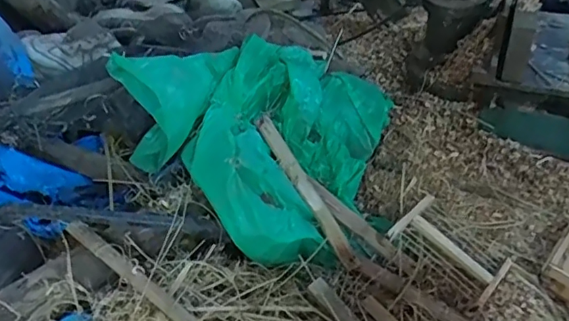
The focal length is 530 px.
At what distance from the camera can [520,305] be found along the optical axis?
2.091 feet

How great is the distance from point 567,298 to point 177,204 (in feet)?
1.58

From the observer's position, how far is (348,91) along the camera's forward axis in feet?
2.50

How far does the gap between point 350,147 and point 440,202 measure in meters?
0.15

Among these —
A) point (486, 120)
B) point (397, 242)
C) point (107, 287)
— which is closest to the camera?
point (107, 287)

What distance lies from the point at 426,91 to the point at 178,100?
40.8 cm

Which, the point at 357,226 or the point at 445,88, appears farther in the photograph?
the point at 445,88

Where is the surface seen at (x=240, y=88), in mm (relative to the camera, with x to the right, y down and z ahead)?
(-60, -97, 713)

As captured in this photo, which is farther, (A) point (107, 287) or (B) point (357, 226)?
(B) point (357, 226)

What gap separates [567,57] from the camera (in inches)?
29.21

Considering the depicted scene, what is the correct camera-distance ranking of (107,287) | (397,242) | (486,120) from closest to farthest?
(107,287)
(397,242)
(486,120)

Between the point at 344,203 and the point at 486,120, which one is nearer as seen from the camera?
the point at 344,203

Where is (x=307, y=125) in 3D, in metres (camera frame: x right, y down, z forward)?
(0.031, -0.046, 0.693)

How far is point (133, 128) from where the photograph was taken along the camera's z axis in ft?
2.38

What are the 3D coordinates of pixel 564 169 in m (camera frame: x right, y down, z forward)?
(0.406, 0.013, 0.767)

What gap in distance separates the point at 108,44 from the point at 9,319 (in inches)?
22.46

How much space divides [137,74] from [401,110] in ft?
1.43

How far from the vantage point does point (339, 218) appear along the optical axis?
67.3cm

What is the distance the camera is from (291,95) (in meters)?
0.71

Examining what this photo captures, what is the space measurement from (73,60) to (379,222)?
0.62 m

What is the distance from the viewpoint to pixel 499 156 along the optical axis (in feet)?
2.56

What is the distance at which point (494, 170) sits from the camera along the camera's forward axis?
772 millimetres

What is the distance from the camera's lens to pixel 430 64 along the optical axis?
0.85m
